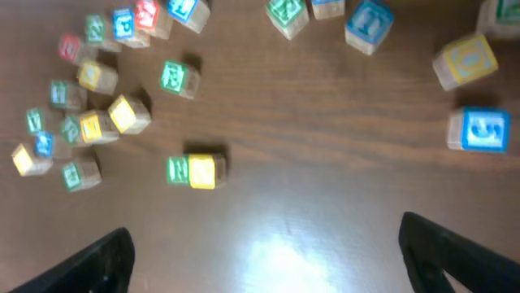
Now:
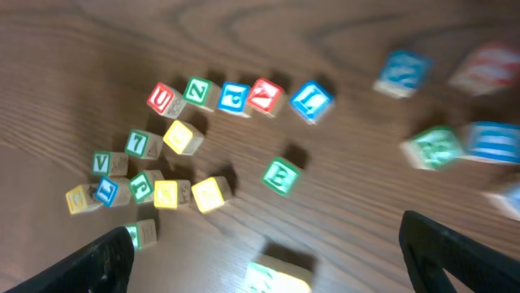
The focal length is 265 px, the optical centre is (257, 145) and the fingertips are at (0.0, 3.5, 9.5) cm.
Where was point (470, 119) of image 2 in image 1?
out of view
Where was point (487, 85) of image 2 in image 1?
out of view
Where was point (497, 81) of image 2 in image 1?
out of view
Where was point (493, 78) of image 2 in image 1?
out of view
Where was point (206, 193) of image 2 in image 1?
[120, 113]
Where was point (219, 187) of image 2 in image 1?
[131, 106]
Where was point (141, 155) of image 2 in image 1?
[65, 104]
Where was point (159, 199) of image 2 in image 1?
[87, 134]
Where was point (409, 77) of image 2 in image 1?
out of view
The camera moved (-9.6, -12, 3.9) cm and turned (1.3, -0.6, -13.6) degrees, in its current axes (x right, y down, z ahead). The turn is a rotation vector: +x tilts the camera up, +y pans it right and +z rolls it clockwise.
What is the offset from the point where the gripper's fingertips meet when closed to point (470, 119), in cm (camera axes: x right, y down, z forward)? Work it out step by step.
Match in image 1: out of view, so can't triangulate
Depth by eye ~ 24.6 cm
Right of the camera ~ 20.0 cm
Down from the camera ~ -2.4 cm
Offset = (right, down, depth) - fingertips = (20.0, -2.4, 24.6) - (0.0, 3.5, 9.5) = (20.0, -5.9, 15.1) cm
Would the fingertips close on that exact spot? no
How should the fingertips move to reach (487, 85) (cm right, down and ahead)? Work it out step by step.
Match in image 1: out of view, so can't triangulate
Depth by eye ~ 22.7 cm
Right of the camera ~ 20.0 cm
Down from the camera ~ -5.1 cm
Offset = (right, down, depth) - fingertips = (20.0, -5.1, 22.7) - (0.0, 3.5, 9.5) = (20.0, -8.6, 13.2) cm
Would the fingertips close on that exact spot? no
